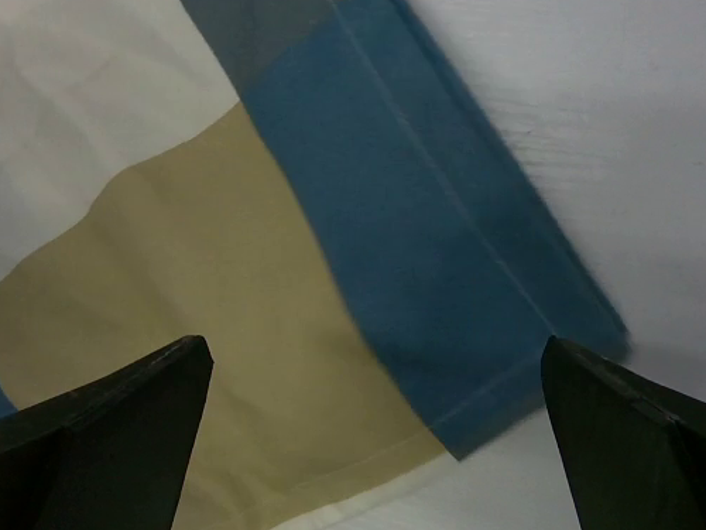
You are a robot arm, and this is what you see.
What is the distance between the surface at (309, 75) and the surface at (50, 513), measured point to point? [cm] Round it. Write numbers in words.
Twenty centimetres
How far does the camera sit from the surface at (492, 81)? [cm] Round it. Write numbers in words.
Twenty-two centimetres
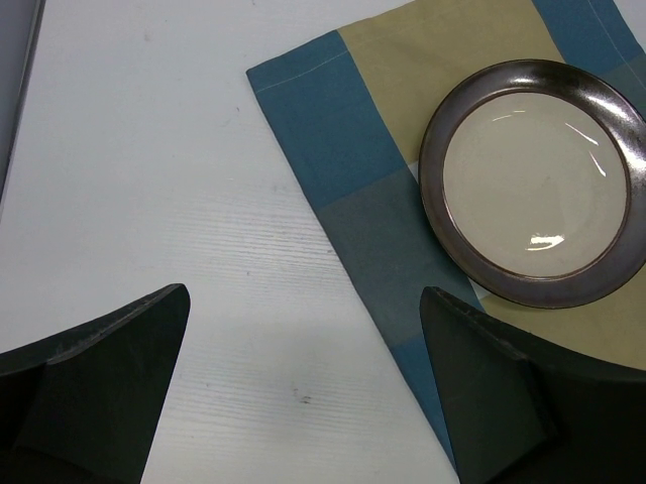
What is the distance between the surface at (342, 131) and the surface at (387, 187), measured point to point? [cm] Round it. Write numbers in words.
Seven centimetres
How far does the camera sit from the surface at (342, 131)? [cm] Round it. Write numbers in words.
Thirty-six centimetres
